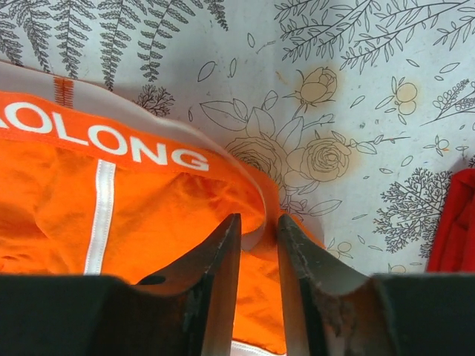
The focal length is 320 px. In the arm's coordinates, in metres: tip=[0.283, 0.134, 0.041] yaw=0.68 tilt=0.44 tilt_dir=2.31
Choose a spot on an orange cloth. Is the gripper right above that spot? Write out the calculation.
Orange cloth: pixel (24, 144)
Where the gripper would land: (260, 194)
Gap right in the picture ≈ -0.127 m
Gap up in the picture ≈ 0.026 m
Picture right, in the arm's axes = (cos(yaw), sin(yaw)) = (cos(0.68), sin(0.68)) = (0.778, 0.629)
Picture up, in the arm's axes = (-sin(yaw), cos(yaw)) = (-0.629, 0.778)
Move = gap right × picture right + gap up × picture up = -0.127 × (0.778, 0.629) + 0.026 × (-0.629, 0.778) = (-0.115, -0.060) m
Target = tip + move = (0.283, 0.134) + (-0.115, -0.060) = (0.168, 0.074) m
Distance to move = √((-0.115)² + (-0.060)²) = 0.130 m
Lined up (within 0.02 m)? 0.130 ≥ 0.02, so no
